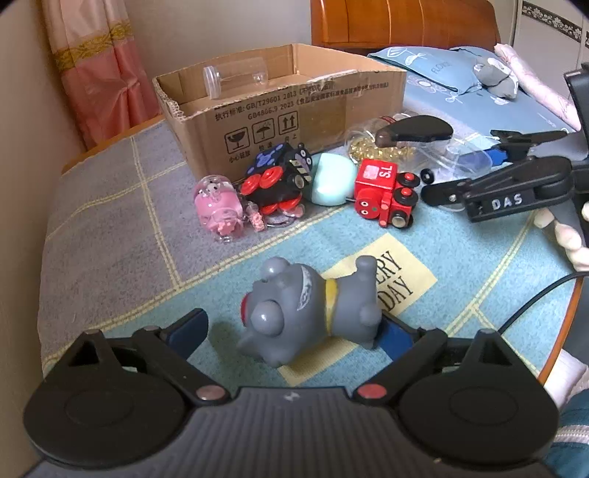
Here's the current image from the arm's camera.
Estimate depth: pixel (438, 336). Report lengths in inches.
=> 3.3in.
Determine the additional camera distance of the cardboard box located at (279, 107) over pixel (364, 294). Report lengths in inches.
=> 3.2in.
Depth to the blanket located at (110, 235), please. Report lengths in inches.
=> 8.0in.
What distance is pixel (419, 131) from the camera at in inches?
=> 7.6in.
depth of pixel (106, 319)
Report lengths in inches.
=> 6.1in.
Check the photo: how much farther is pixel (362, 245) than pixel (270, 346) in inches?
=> 2.8in.
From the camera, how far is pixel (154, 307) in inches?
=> 6.4in.
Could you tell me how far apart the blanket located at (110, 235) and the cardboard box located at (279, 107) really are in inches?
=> 7.1in.
